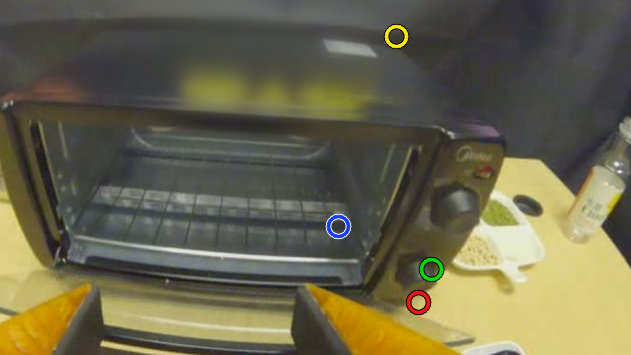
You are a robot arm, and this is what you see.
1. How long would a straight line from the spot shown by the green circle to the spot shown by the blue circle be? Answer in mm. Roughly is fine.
Around 107 millimeters.
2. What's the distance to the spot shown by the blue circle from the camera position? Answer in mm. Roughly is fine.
Roughly 368 millimeters from the viewpoint.
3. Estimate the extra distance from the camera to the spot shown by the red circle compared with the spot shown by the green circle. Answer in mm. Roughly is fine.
By about 66 millimeters.
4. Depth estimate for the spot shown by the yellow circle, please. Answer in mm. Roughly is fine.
The camera is 615 millimeters from the spot shown by the yellow circle.
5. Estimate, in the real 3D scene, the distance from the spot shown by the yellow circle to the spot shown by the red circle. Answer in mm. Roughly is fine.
Close to 479 millimeters.
